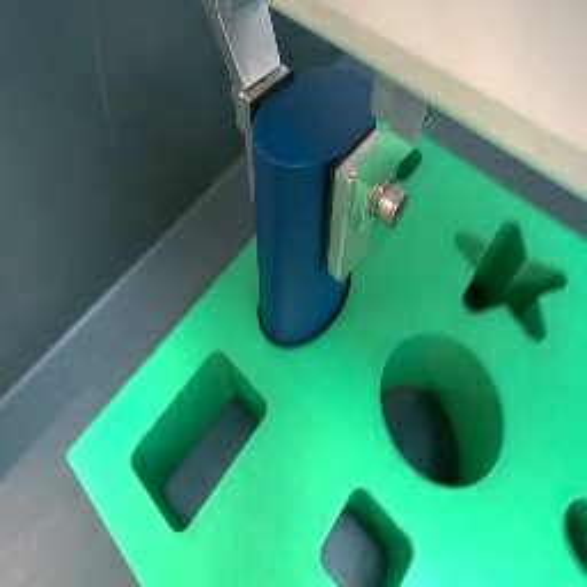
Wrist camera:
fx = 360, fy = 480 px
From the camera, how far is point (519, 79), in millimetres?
62

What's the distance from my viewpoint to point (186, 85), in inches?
9.2

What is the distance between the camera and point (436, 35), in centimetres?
6.9

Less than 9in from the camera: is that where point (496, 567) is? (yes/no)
Yes.

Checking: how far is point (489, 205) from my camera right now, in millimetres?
201

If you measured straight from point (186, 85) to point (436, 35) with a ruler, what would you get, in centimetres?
20.1

